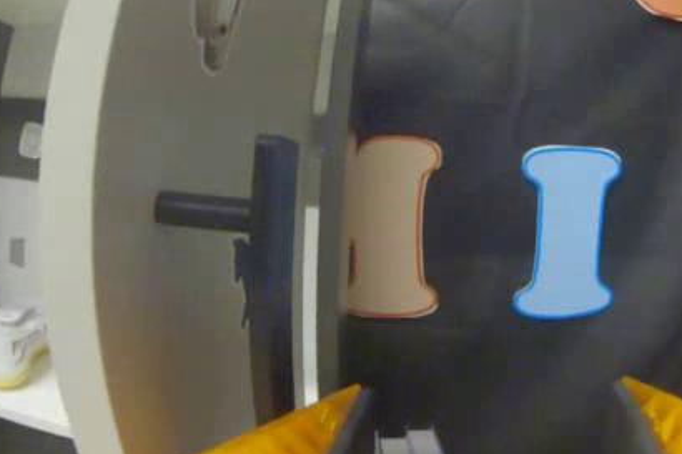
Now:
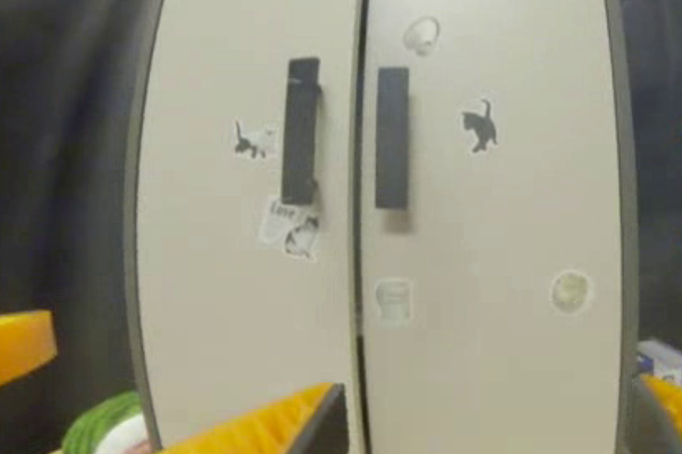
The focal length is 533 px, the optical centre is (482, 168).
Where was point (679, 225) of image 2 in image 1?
[500, 274]
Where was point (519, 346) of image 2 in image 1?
out of view
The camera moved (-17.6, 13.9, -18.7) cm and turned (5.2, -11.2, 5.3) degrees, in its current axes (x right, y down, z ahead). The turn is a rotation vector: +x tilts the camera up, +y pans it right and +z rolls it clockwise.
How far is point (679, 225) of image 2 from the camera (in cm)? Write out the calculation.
Same point in image 1: (500, 274)
Lens distortion: too large to triangulate
Depth ≈ 98.7 cm
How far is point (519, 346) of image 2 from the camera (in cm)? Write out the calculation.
Same point in image 1: out of view, so can't triangulate
Depth ≈ 48.2 cm
